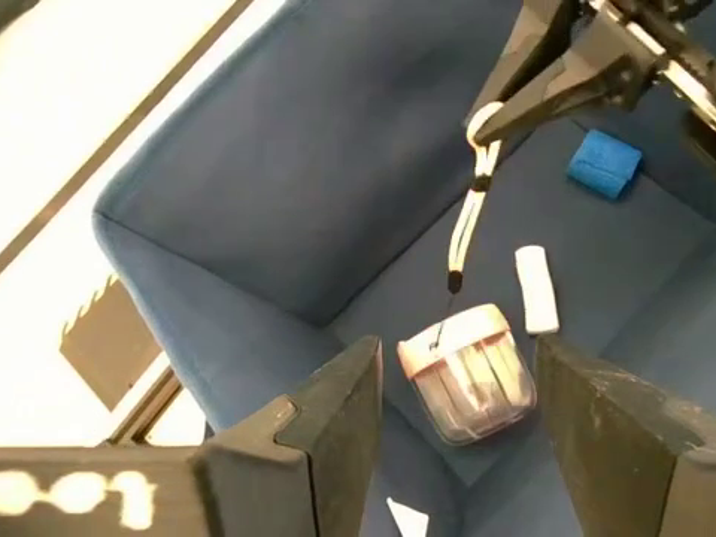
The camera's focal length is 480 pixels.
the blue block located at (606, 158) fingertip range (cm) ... 38.9
